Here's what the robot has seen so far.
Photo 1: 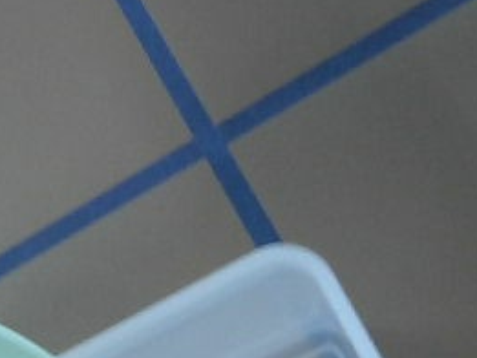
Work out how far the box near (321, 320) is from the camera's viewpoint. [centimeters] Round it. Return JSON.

{"answer_cm": 34}

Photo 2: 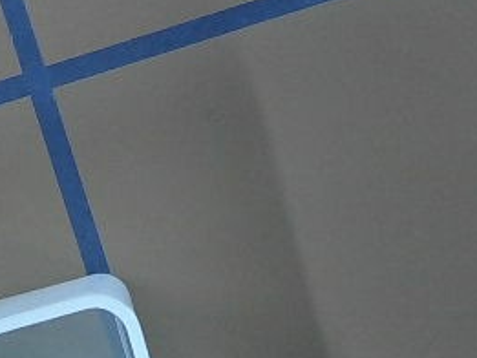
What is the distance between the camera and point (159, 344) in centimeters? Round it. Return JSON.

{"answer_cm": 37}

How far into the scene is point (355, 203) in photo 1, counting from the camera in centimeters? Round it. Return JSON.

{"answer_cm": 35}

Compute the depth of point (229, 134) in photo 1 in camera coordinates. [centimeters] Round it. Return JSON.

{"answer_cm": 37}

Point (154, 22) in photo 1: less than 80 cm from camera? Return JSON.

{"answer": true}

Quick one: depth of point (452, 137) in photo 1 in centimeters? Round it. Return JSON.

{"answer_cm": 35}

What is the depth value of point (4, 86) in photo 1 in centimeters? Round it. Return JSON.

{"answer_cm": 41}

